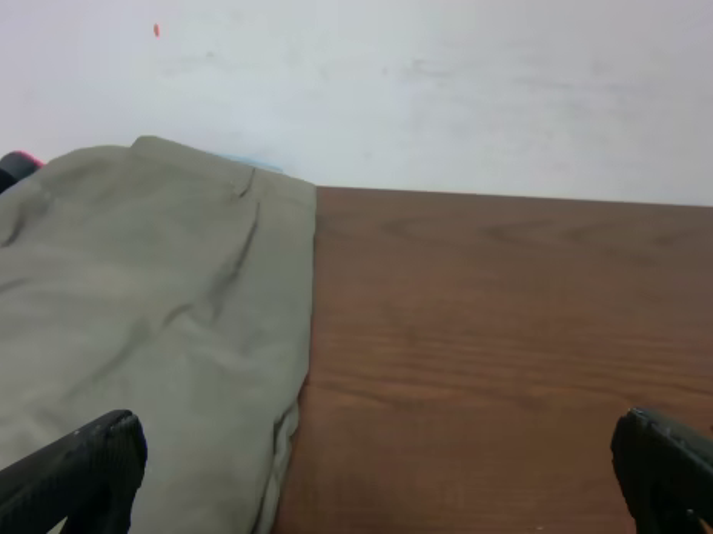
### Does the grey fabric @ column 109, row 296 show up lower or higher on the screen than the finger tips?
higher

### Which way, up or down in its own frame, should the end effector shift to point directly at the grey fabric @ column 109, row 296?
down

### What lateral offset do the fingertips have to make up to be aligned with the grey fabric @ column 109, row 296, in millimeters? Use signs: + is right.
-174

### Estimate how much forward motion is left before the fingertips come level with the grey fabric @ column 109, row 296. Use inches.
7.9

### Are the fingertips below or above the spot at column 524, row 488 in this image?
above

